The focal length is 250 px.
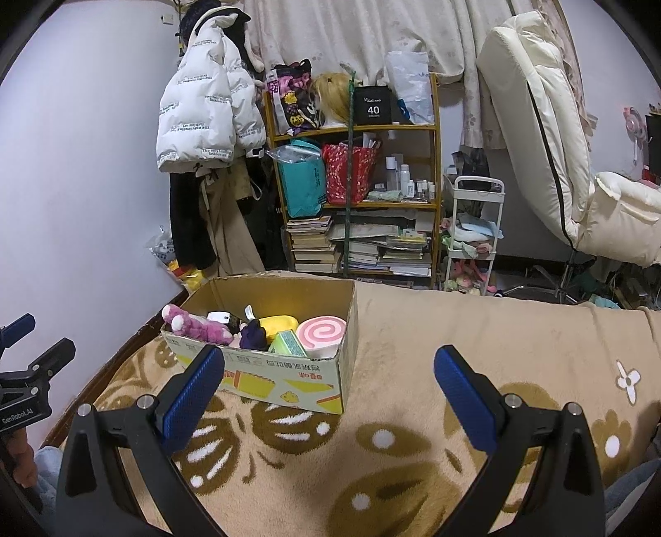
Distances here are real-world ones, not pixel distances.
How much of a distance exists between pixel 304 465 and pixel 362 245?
999 millimetres

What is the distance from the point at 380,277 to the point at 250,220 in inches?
27.25

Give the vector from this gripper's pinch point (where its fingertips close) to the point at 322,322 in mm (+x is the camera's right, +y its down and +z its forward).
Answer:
(-11, 29, 214)

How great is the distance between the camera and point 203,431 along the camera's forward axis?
26.8cm

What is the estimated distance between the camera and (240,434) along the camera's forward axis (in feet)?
0.885

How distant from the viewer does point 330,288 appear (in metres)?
0.360

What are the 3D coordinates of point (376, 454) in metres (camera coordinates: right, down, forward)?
(0.055, 0.210, 0.239)

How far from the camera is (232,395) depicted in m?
0.317

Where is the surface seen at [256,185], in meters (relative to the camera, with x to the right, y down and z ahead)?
(-0.352, -0.431, 1.148)

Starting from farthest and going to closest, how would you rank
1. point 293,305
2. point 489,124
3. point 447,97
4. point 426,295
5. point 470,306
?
point 447,97, point 489,124, point 426,295, point 470,306, point 293,305

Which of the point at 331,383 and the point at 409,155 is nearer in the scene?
the point at 331,383

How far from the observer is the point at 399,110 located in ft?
2.792

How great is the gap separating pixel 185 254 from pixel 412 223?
1.048 metres

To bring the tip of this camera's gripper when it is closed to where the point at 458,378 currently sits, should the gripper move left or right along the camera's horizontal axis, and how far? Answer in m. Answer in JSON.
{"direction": "right", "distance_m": 0.047}

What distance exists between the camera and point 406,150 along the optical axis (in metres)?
1.097

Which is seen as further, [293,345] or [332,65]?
[332,65]

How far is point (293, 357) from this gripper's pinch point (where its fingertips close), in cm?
12.1

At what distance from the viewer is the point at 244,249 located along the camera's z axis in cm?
116.3

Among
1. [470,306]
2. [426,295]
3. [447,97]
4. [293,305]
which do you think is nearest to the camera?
[293,305]

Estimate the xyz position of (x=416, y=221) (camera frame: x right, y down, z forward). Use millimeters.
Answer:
(392, -238, 1089)

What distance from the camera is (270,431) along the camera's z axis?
27.6 centimetres

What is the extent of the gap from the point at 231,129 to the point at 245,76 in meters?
0.294

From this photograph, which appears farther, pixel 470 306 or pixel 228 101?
pixel 228 101

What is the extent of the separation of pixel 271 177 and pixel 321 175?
0.333 metres

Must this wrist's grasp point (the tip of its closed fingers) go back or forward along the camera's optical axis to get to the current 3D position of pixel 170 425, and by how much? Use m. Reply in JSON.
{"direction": "back", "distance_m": 0.073}

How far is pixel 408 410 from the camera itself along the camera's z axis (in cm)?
28.3

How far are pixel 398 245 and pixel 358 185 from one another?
324mm
